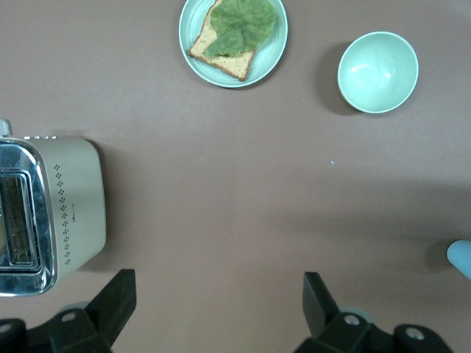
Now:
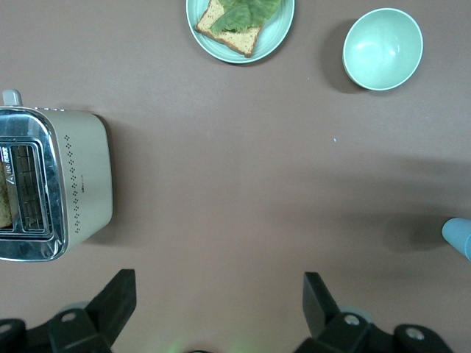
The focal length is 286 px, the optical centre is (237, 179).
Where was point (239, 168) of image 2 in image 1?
[235, 192]
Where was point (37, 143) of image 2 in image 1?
[26, 174]
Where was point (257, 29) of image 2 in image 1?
[251, 53]
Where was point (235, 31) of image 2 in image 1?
[228, 55]
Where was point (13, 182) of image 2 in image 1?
[1, 214]
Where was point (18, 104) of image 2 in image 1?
[7, 133]
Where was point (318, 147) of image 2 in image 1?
[315, 170]
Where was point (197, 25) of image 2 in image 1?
[190, 50]
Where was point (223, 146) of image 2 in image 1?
[218, 170]
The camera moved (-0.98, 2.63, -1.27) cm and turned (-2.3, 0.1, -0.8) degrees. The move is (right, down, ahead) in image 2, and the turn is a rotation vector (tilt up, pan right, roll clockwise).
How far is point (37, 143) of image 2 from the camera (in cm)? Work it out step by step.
In image 1: (26, 174)
Lens distortion: small
Without the rotation = (26, 174) rotated by (2.3, -0.1, 0.8) degrees = (25, 160)
Shift in y = 160 - 143 = 17 px
Pixels from centre = 160 - 179 = -19 px
Depth = (focal length * move down - pixels from centre * move ahead) / shift = (286 * 2.63 - (-19) * (-1.27)) / 17 = (752.18 - 24.13) / 17 = 728.05 / 17 = 42.8 cm
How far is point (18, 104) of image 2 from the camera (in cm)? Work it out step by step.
In image 1: (7, 133)
Lens distortion: small
Without the rotation = (7, 133) rotated by (2.3, -0.1, 0.8) degrees = (5, 118)
Shift in y = 118 - 104 = 14 px
Pixels from centre = 118 - 179 = -61 px
Depth = (focal length * move down - pixels from centre * move ahead) / shift = (286 * 2.63 - (-61) * (-1.27)) / 14 = (752.18 - 77.47) / 14 = 674.71 / 14 = 48.2 cm
